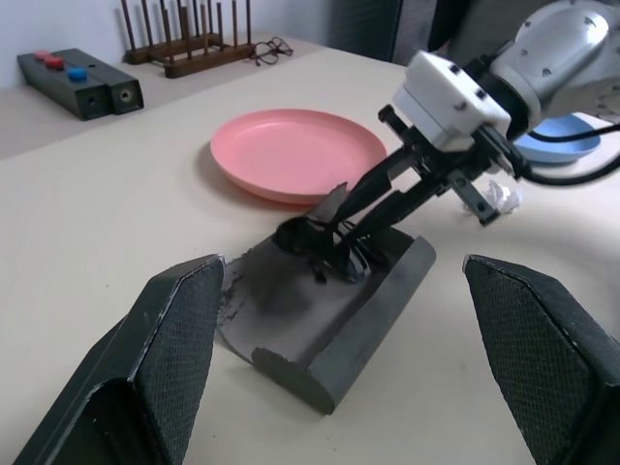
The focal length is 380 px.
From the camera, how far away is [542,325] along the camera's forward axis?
0.069m

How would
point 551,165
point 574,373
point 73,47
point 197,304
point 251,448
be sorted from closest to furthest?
point 574,373 → point 197,304 → point 251,448 → point 551,165 → point 73,47

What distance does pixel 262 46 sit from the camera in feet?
2.572

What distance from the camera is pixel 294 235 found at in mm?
282

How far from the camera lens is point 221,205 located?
1.169ft

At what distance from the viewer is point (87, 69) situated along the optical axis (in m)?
0.518

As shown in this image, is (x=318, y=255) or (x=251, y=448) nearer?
(x=251, y=448)

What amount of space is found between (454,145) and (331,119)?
29.9 cm

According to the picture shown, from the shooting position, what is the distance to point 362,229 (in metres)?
0.279

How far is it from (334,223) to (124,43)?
1.989ft

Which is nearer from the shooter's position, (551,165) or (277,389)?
(277,389)

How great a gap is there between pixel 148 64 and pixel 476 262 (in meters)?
0.730

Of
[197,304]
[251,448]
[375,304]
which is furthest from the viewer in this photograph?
[375,304]

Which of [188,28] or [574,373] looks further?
[188,28]

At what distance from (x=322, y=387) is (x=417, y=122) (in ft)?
0.497

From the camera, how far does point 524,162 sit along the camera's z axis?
0.214 metres

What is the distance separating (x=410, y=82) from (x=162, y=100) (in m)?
0.454

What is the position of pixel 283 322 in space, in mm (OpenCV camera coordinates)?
(-19, 59, 260)

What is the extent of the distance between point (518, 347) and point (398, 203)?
19.4cm

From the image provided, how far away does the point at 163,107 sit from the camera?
1.746 ft

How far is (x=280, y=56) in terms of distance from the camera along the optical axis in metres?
0.764

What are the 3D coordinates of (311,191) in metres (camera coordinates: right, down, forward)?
(0.001, -0.043, 0.378)

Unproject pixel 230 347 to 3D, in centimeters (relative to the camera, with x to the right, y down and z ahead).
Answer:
(-5.0, 7.1, 24.0)
